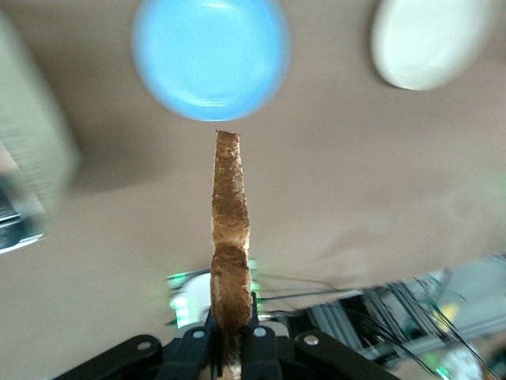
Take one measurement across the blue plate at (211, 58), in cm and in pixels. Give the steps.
Actual size ~ 23.0 cm
Edges: (134, 60), (288, 60)
Apparent size = 288 - 134 = 154 px
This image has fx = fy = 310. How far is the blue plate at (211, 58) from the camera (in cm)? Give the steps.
Depth = focal length * actual size / apparent size = 310 * 23.0 / 154 = 46.3 cm
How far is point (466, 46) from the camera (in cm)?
53.3
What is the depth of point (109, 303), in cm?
69.0
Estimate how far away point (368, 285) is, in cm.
92.3
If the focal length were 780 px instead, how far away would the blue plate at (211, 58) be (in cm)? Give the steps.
Depth = focal length * actual size / apparent size = 780 * 23.0 / 154 = 116.5 cm
